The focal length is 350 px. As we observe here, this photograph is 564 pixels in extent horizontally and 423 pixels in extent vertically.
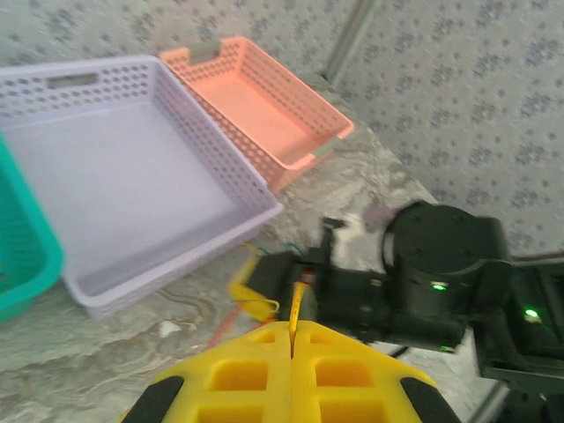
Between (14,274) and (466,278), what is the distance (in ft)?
1.401

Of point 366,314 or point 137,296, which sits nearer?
point 366,314

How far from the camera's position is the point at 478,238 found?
20.8cm

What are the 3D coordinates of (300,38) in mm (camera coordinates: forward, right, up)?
(774, 33, 391)

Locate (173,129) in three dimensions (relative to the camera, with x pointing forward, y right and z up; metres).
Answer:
(0.569, -0.187, 0.137)

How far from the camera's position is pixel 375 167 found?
0.716 meters

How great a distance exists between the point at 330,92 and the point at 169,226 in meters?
0.555

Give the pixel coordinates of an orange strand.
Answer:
[298, 301]

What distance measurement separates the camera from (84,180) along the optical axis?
1.509 ft

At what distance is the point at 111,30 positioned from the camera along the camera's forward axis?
0.529m

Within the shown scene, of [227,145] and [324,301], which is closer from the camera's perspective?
[324,301]

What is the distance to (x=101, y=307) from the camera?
0.313 metres

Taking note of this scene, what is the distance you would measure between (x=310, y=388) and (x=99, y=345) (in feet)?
1.230

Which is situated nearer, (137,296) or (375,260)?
(137,296)

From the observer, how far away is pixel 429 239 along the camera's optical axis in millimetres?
214

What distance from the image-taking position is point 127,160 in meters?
0.503

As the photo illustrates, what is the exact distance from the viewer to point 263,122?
2.195 feet

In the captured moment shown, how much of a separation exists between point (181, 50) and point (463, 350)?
2.155ft
